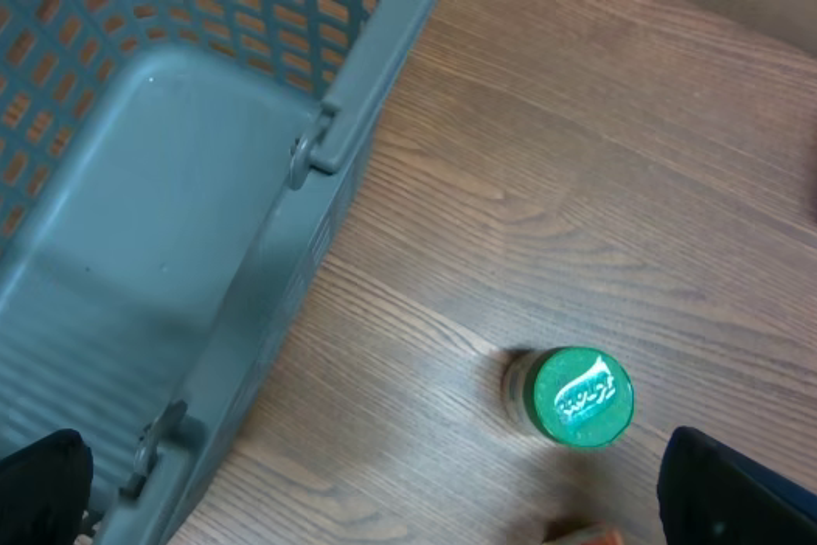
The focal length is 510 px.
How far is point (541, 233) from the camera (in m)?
0.43
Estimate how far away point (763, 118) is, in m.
0.45
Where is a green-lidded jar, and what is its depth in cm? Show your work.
Location: (566, 382)
Edge pixels: (569, 348), (569, 444)
Apparent span = 444 - 348 = 96 px
Actual span ≈ 6.1 cm
Depth = focal length · actual span / apparent span = 510 · 6.1 / 96 = 32.4 cm
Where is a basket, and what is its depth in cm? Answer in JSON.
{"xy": [117, 145], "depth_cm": 44.3}
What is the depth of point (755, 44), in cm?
45.9
